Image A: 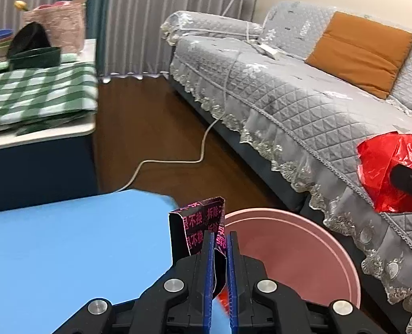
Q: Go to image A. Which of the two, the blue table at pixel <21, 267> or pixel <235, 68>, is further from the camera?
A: Farther: pixel <235, 68>
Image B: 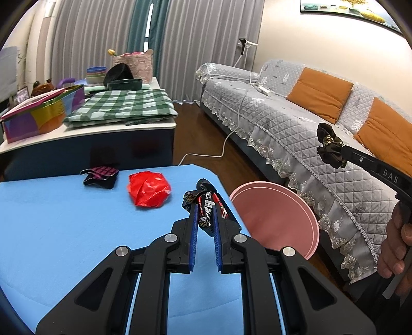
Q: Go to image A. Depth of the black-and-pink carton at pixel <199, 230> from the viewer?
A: The black-and-pink carton at pixel <199, 230> sits about 5.1 inches away.
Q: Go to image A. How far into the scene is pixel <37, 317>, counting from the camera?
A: It's roughly 6.4 inches from the lens.
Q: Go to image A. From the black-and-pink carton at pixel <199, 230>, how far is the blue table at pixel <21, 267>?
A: 9.1 inches or so.
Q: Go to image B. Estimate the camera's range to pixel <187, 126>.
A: It's roughly 54.1 inches from the lens.
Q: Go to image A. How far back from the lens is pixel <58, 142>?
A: Somewhere near 10.0 inches.
